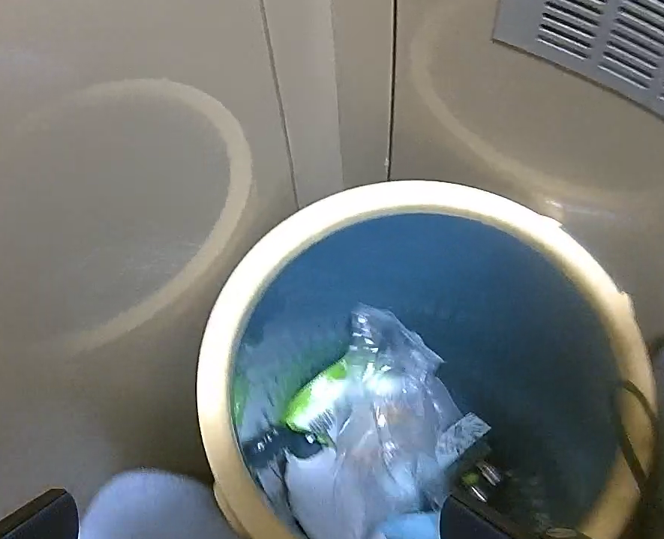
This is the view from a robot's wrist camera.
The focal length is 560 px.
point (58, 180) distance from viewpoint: 21.5cm.
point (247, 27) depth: 28.0cm.
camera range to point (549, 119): 31.2cm.
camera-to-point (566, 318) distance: 34.6cm.
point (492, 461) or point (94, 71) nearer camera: Point (94, 71).
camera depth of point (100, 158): 23.3cm.
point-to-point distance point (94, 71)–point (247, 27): 9.8cm.
